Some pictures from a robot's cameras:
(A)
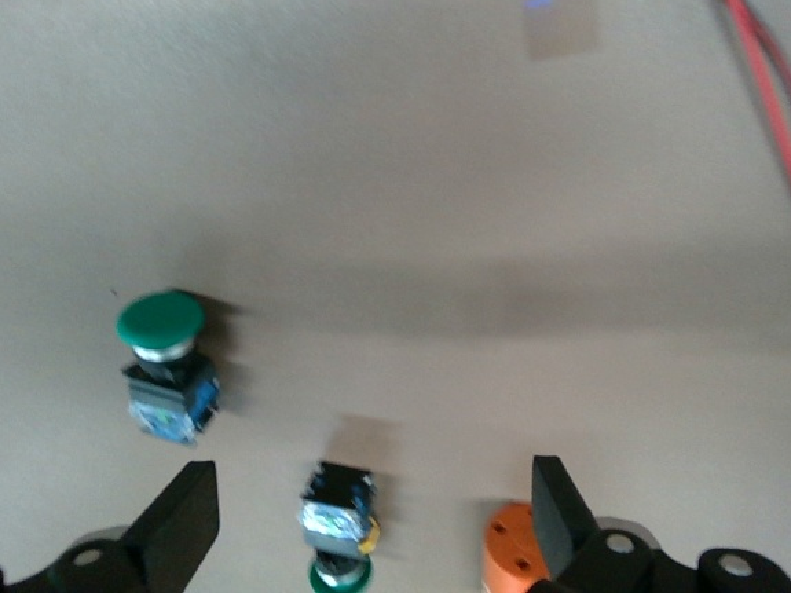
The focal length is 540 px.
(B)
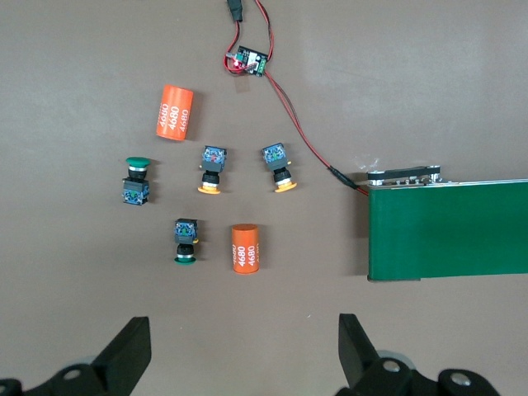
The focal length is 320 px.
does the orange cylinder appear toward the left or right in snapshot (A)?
right
